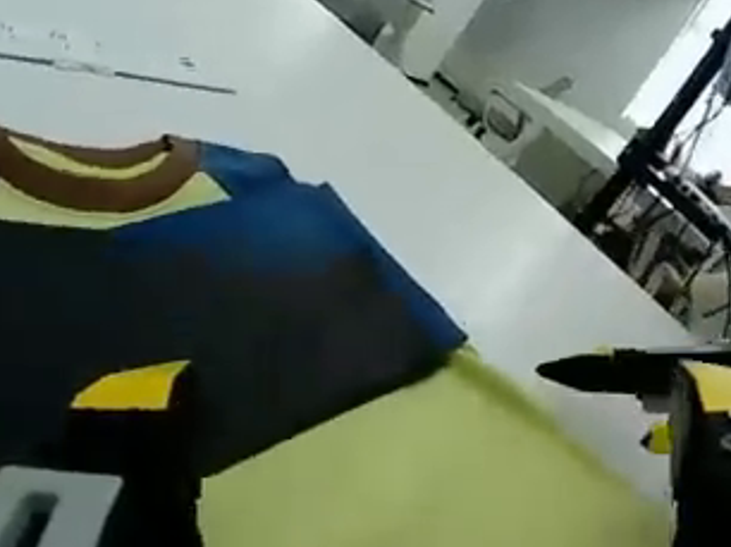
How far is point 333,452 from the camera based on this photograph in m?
0.198

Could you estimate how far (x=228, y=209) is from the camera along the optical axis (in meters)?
0.264

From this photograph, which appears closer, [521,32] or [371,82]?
[371,82]

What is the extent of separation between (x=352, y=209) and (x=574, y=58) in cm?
458.0

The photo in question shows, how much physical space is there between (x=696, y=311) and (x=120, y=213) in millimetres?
1483

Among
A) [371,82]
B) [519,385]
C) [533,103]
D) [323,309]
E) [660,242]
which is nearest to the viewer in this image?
[323,309]

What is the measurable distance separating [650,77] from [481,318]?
453.5 cm

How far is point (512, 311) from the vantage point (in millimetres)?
372

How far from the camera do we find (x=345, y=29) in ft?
2.670

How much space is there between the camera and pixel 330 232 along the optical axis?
0.312 metres

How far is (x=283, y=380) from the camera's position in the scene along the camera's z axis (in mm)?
208

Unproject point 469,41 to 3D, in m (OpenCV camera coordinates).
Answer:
(1.009, -2.270, 4.515)

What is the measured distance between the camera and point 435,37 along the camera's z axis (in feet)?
12.903

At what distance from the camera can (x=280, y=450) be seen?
185 millimetres

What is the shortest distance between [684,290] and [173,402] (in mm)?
1671

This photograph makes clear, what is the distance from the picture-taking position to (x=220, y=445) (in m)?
0.170

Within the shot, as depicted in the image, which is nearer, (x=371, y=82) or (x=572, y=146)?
(x=371, y=82)

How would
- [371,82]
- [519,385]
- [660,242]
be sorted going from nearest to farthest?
[519,385], [371,82], [660,242]

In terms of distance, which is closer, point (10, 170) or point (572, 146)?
point (10, 170)

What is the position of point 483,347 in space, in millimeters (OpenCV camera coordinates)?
(74, 49, 317)

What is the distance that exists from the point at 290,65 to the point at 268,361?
40.4cm

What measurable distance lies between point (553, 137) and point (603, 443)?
1.966 m

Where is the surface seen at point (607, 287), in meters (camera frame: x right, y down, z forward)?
(0.277, 0.026, 0.538)
